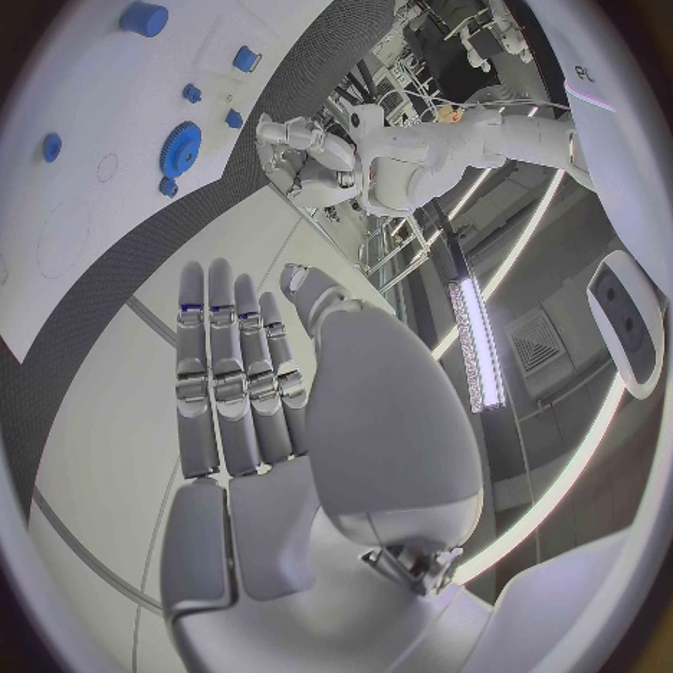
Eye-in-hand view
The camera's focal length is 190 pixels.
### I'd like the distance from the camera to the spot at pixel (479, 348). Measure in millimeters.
Close to 550 millimeters.

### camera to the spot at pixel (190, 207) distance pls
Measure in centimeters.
Depth: 26.6 centimeters.

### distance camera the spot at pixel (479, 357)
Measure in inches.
It's 21.4 inches away.

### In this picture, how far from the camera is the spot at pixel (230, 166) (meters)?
Roughly 0.296 meters from the viewpoint.

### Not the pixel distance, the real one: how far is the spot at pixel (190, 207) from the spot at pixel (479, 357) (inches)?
It comes to 32.3 inches.

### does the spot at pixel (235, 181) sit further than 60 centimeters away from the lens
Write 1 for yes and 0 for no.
0

